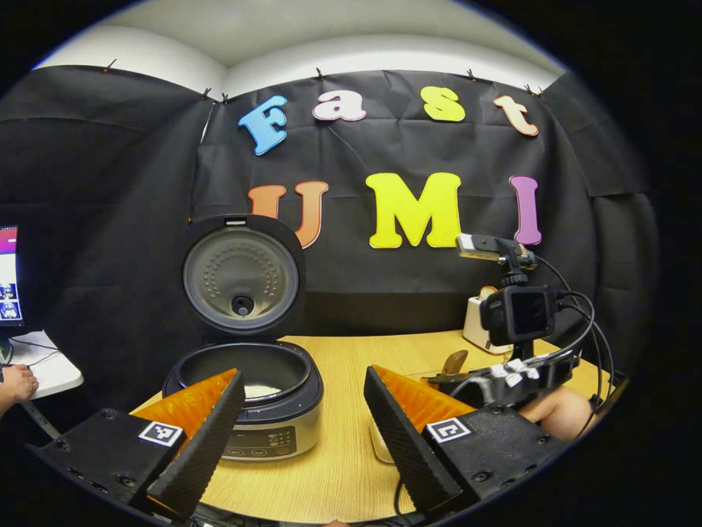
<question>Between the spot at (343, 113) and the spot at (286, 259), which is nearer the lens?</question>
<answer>the spot at (286, 259)</answer>
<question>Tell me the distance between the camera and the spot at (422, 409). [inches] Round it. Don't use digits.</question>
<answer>four inches</answer>
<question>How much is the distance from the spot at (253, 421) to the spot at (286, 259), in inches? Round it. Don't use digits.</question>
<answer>eleven inches</answer>
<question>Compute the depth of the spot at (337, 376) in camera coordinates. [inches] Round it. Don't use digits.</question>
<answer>twenty-one inches</answer>
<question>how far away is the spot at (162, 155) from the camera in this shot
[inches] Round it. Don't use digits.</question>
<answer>twenty-seven inches</answer>
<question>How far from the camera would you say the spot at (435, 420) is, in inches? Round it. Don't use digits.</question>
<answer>three inches</answer>
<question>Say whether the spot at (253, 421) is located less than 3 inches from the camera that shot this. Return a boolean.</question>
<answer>false</answer>
